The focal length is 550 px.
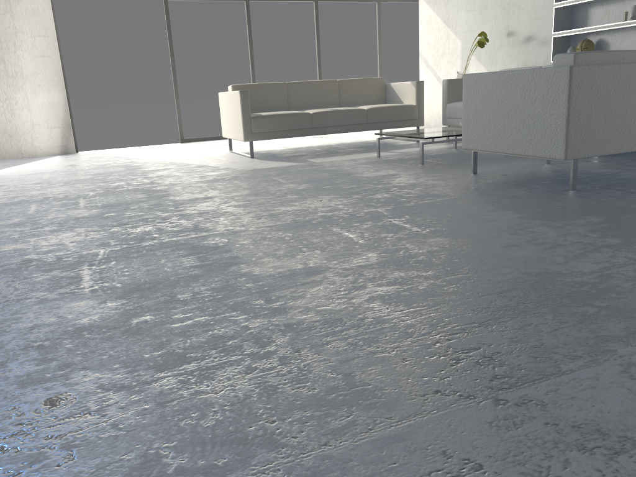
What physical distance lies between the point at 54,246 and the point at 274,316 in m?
1.27

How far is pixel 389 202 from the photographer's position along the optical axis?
8.80 feet

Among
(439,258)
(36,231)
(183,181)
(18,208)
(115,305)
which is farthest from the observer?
(183,181)

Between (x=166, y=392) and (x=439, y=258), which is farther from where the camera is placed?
(x=439, y=258)

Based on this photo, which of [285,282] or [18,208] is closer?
[285,282]

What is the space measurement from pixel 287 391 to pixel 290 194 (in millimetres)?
2103

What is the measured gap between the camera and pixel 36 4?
603 cm

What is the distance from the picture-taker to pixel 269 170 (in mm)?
4071

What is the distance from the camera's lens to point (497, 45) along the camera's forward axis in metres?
5.75

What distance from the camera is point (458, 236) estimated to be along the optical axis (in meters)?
2.01

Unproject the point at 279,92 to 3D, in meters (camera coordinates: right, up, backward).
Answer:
(-0.39, 1.45, -5.49)

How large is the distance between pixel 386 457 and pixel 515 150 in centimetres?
244

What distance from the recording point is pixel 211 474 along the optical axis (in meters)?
0.82

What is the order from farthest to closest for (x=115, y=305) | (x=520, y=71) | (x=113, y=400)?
1. (x=520, y=71)
2. (x=115, y=305)
3. (x=113, y=400)

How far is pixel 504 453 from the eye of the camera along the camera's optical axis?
826mm

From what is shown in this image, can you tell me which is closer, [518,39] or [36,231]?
[36,231]

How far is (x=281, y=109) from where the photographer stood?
5.54m

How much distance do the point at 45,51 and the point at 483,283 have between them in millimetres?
6216

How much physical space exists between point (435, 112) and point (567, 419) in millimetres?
6405

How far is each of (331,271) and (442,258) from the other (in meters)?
0.37

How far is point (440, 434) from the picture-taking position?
0.88 metres

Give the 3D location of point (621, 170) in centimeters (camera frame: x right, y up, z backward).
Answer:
(177, 40, -321)

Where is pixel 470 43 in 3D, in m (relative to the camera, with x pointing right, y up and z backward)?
(1.70, 2.17, -6.13)
